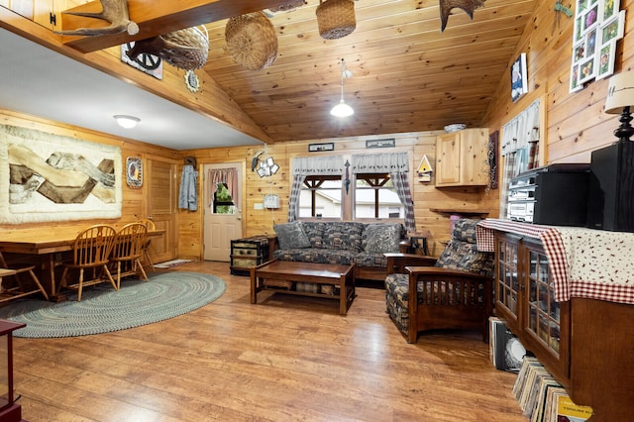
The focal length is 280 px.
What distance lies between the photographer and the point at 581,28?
1792 millimetres

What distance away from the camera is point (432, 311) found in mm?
2379

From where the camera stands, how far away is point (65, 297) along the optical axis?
3396mm

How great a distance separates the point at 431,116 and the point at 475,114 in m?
0.61

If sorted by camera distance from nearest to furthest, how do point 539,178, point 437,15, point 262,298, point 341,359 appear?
1. point 539,178
2. point 341,359
3. point 437,15
4. point 262,298

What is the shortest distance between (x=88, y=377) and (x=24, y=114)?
356cm

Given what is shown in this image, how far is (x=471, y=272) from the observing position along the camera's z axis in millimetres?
2385

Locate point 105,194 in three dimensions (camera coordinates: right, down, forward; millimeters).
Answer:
(-3359, -260, 4500)

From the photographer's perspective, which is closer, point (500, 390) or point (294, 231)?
point (500, 390)

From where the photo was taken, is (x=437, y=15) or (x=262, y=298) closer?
(x=437, y=15)

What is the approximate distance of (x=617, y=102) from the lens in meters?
1.20

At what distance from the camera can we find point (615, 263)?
113 centimetres

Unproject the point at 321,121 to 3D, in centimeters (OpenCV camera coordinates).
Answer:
(7, -144, 454)

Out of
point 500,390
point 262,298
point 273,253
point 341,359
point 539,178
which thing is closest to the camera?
point 539,178

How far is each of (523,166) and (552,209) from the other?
1.40 meters

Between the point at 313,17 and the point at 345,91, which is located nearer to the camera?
the point at 313,17

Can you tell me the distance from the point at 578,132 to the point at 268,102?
359 centimetres

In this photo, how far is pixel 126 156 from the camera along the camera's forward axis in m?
4.87

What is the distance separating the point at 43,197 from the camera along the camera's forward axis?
3723 mm

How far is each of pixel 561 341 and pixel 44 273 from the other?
4.89 m

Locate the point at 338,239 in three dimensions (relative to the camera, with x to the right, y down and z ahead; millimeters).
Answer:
(346, 459, 4605)

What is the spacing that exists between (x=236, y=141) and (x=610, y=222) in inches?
197

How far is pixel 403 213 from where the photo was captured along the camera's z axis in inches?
183
